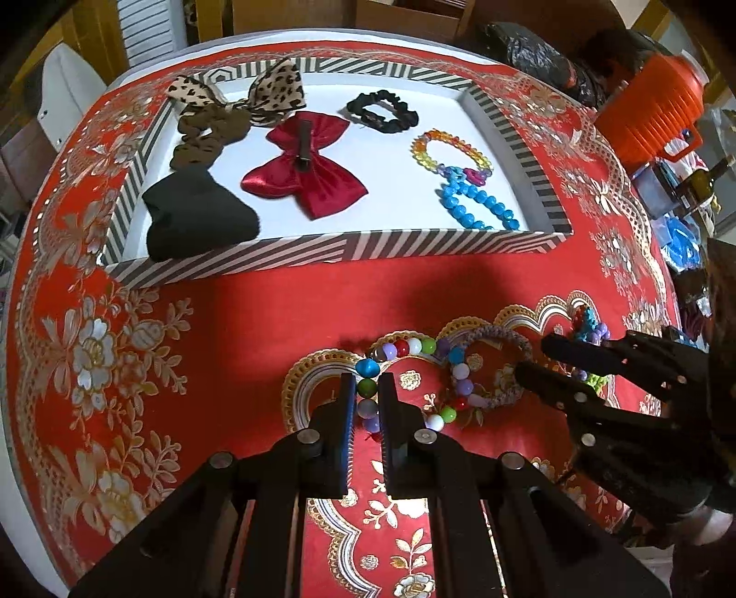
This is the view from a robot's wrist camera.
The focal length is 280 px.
### How far back from the lens is the spot at pixel (397, 420)? Measure in centimetres.
8.6

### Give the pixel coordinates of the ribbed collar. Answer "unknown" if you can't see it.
unknown

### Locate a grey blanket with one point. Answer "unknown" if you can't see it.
unknown

### How far away from the viewer does the red bow sit? Measure in centimetres. Answer "unknown" if you can't see it.
17.0

### What's the camera's distance to the spot at pixel (370, 262)? Measure in centimetres.
17.5

### Find a striped tray and give the pixel. Answer "unknown" if you can't see it.
(322, 251)

